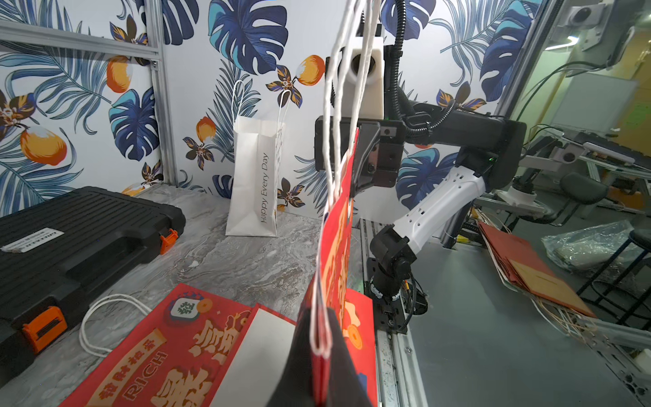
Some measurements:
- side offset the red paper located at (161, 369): left: 23.5 cm
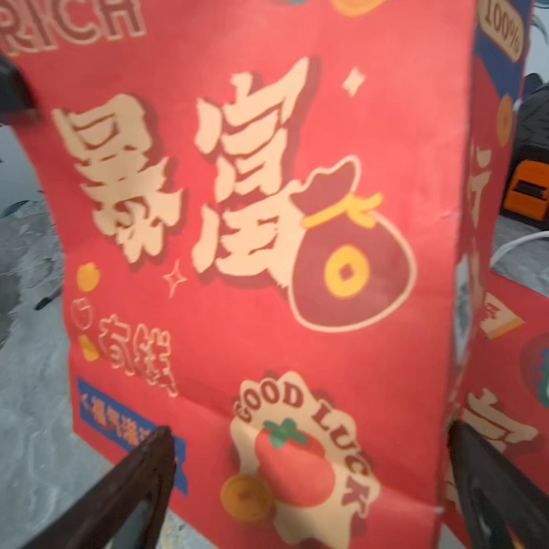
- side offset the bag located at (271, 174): left: 1.4 cm
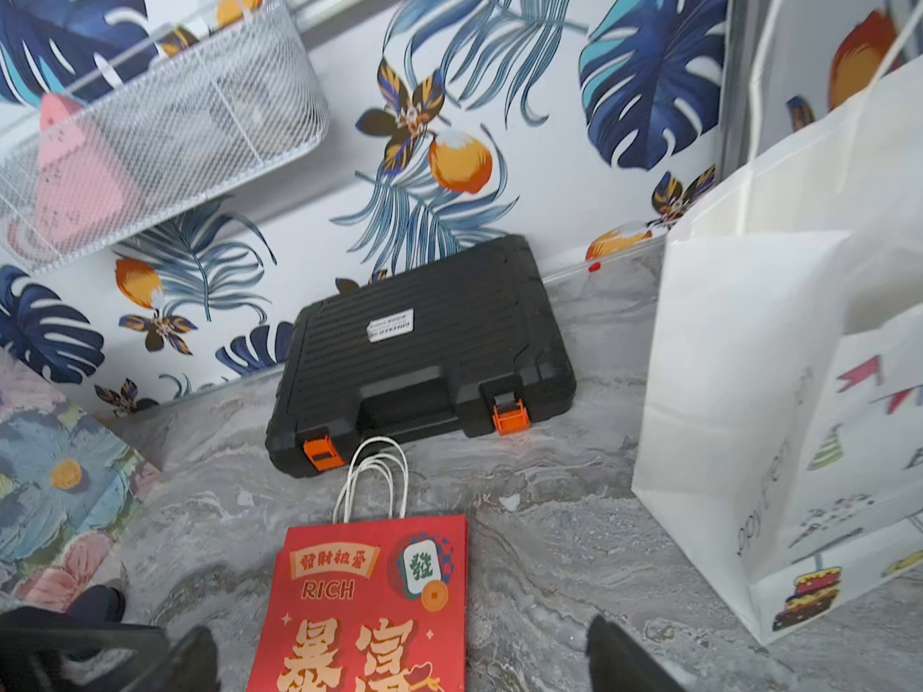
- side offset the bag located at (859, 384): right: 18.3 cm
